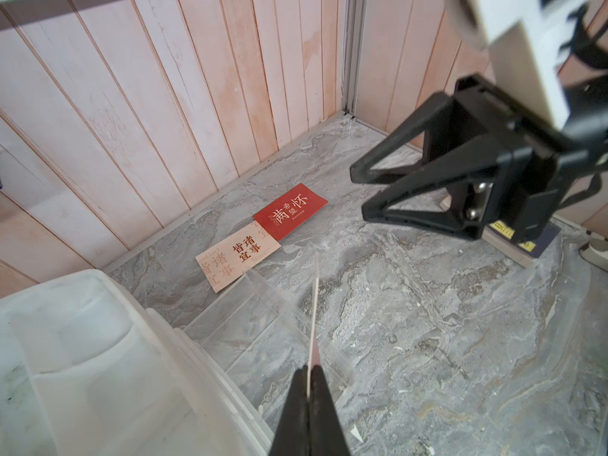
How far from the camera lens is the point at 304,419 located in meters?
0.068

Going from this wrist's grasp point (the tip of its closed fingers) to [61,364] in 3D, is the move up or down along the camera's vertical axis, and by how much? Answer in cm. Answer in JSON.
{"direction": "down", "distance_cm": 3.9}

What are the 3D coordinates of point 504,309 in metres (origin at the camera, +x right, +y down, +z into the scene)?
(0.322, 0.123, 0.403)

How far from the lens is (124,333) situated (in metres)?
0.202

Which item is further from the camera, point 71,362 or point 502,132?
point 71,362

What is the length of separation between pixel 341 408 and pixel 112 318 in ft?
0.954

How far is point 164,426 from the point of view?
172 mm

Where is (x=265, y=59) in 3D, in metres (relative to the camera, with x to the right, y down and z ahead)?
(-0.082, -0.332, 0.547)

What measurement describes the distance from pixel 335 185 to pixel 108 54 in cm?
43.2

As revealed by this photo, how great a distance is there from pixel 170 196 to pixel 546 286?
2.357 feet

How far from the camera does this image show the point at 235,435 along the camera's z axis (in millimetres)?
160

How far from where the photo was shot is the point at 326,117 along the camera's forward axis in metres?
0.765

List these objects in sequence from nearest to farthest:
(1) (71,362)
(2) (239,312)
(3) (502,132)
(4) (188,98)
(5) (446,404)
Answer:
(3) (502,132) < (1) (71,362) < (5) (446,404) < (2) (239,312) < (4) (188,98)

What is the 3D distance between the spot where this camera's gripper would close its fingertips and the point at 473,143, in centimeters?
13.6

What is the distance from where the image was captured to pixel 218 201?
1.874 feet

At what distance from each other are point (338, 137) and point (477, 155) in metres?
0.585

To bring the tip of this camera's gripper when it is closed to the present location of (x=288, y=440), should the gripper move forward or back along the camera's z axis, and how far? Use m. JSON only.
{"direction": "back", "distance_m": 0.032}

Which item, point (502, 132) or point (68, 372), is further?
point (68, 372)

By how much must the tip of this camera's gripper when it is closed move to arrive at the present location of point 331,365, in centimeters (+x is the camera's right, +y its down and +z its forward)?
(3.9, 13.7, 27.7)

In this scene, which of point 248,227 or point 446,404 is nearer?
point 446,404

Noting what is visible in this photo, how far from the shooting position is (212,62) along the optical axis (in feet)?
1.581

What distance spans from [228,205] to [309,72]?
37.1cm

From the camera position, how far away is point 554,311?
1.308ft

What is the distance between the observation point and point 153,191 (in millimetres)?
515

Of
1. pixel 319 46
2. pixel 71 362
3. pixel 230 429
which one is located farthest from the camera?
pixel 319 46

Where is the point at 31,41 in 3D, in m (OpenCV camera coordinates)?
(-0.335, -0.215, 0.325)

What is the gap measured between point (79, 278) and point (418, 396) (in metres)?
0.406
